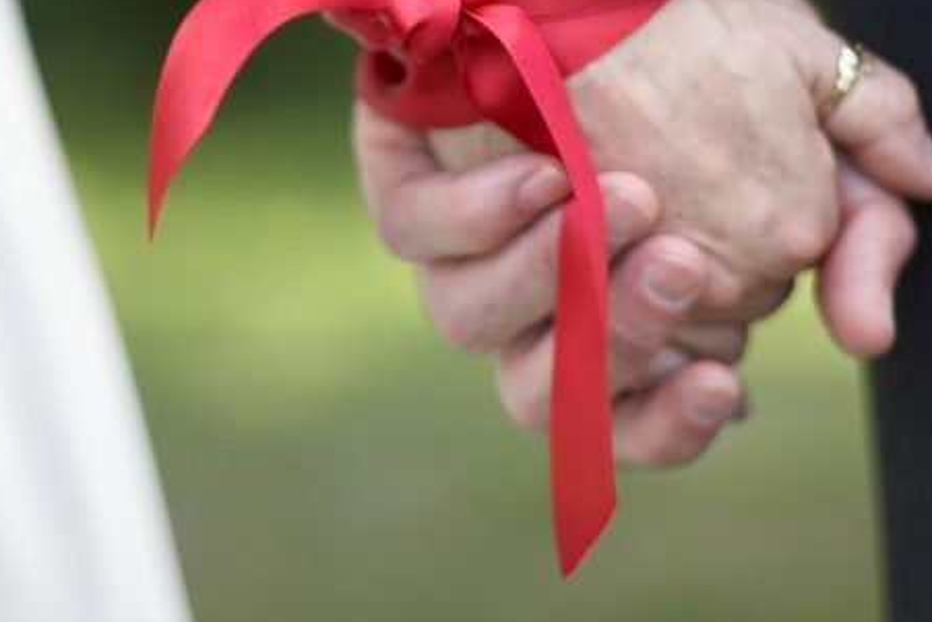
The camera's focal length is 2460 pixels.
Relative to the camera, the ribbon tail at (573, 300) sits at a depth of 60.4 cm.
Taking its longest dimension, the ribbon tail at (573, 300) measures about 13.5 cm.
